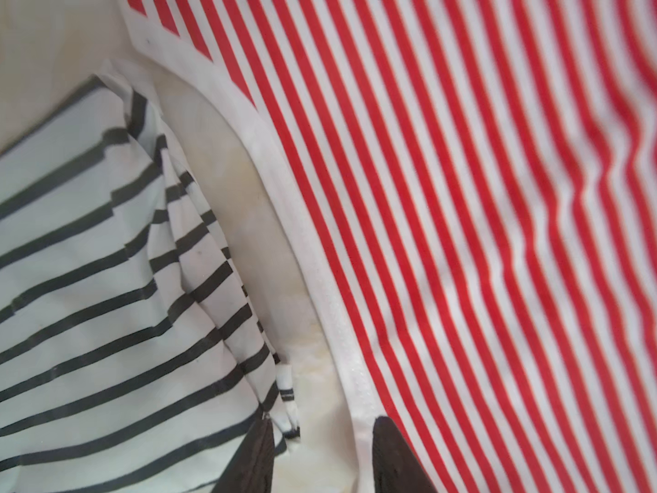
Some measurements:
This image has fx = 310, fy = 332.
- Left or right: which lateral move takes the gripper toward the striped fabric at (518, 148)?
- right
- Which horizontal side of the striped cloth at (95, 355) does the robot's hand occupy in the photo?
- right
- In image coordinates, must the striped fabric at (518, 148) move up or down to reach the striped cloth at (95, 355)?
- down
